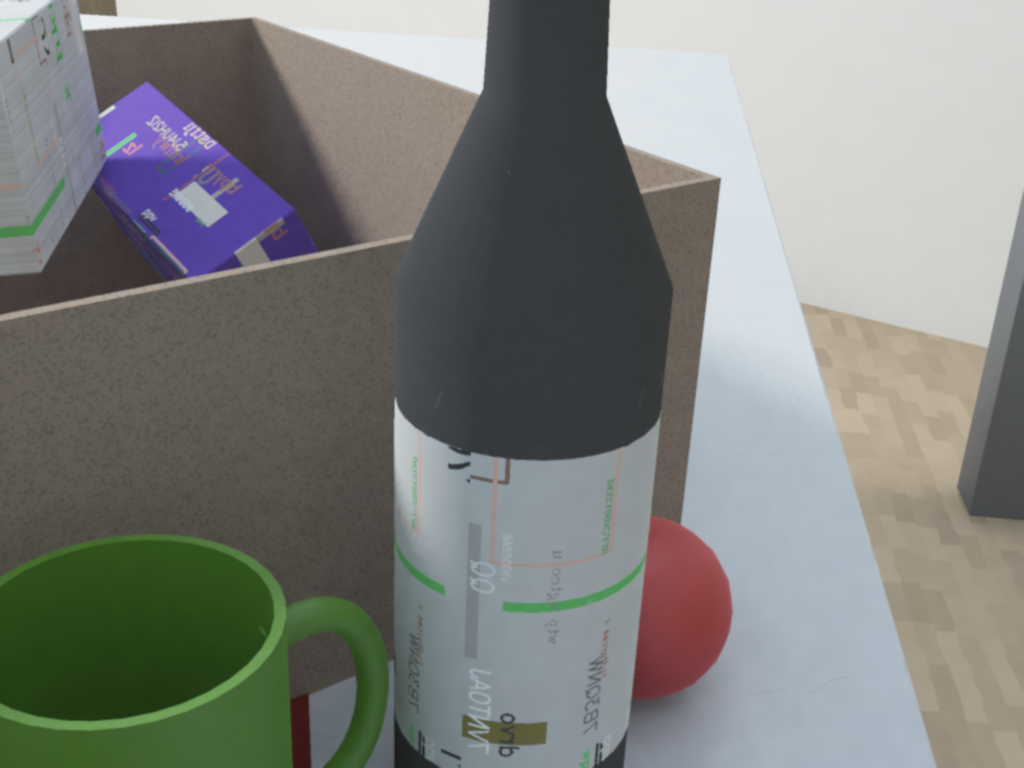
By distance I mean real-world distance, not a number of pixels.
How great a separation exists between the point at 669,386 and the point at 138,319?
0.239 m

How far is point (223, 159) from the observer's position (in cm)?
64.2

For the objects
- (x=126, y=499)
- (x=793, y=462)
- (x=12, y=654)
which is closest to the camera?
(x=12, y=654)

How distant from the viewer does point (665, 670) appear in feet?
1.461

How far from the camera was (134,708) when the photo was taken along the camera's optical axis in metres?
0.379

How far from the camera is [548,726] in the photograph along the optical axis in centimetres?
36.7

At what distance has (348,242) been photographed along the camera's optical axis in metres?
0.749

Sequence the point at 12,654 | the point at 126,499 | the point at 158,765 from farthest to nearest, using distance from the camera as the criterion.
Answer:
the point at 126,499, the point at 12,654, the point at 158,765

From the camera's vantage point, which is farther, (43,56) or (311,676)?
(43,56)

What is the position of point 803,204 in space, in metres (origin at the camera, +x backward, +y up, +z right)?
(-3.026, 0.429, 0.697)

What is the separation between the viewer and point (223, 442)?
0.404 meters

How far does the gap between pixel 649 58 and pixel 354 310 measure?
126.3 centimetres

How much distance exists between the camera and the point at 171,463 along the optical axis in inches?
15.56

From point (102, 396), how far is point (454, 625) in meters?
0.124

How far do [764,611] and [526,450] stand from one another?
240 millimetres

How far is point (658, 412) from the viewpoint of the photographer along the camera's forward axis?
35.1cm

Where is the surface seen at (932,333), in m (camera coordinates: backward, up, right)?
(-2.967, 0.118, 0.986)

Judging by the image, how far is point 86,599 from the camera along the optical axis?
1.172 feet

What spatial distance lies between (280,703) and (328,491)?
0.122 m

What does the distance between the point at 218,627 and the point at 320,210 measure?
0.440 m

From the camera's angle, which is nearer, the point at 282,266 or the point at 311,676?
the point at 282,266

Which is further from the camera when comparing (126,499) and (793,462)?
(793,462)

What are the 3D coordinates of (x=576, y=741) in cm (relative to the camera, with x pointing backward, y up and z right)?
(-37.4, -10.6, 1.9)
